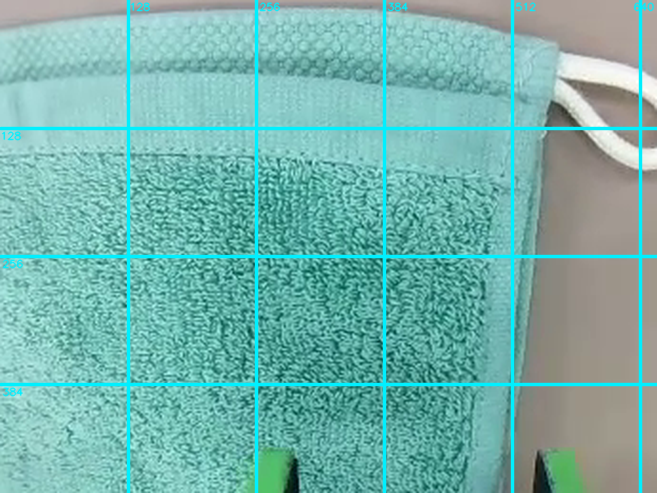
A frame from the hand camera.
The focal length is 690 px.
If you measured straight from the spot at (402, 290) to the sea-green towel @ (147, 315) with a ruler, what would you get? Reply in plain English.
About 63 mm.
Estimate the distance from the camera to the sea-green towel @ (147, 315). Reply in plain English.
That's 164 mm.
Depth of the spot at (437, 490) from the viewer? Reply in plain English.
157 mm.
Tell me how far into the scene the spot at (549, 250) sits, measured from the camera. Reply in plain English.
About 146 mm.
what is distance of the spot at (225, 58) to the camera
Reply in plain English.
I'd estimate 146 mm.
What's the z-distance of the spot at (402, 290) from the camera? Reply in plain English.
Depth: 148 mm.
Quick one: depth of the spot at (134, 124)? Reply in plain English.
It's about 152 mm away.
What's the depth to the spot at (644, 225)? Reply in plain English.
The spot at (644, 225) sits about 141 mm away.
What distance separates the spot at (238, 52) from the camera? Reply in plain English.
About 145 mm.
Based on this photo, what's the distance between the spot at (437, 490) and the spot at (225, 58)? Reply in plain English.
I get 111 mm.
